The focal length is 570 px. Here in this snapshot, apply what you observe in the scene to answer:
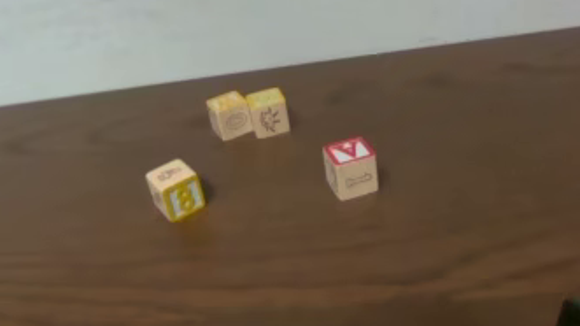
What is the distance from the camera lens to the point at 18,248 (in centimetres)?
41.2

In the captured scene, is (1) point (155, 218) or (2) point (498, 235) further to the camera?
(1) point (155, 218)

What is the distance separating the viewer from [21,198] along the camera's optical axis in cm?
46.9

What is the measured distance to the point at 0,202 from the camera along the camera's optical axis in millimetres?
468

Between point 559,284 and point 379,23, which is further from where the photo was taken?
point 379,23

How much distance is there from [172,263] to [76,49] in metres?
0.331

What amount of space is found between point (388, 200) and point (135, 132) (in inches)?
10.35

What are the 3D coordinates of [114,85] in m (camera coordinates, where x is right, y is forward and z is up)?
(-0.195, 0.618, 0.087)

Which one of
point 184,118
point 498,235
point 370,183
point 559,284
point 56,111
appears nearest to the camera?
point 559,284

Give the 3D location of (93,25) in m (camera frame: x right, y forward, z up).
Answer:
(-0.207, 0.582, 0.145)

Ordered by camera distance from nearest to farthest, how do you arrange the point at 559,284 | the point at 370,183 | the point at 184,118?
1. the point at 559,284
2. the point at 370,183
3. the point at 184,118

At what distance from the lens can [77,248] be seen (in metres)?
0.402

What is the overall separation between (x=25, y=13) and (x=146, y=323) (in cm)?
40.0

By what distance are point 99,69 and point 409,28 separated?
13.05 inches

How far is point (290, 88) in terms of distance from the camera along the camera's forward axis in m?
0.563

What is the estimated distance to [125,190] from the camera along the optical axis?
17.88 inches

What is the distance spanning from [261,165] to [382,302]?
17.2 centimetres

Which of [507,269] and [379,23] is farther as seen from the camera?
[379,23]

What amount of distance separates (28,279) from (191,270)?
0.116 metres

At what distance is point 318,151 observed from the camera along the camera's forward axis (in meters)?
0.459

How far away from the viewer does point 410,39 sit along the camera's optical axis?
578mm

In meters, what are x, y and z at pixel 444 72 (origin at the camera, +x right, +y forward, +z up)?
(0.145, 0.542, 0.085)

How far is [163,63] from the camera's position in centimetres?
60.2
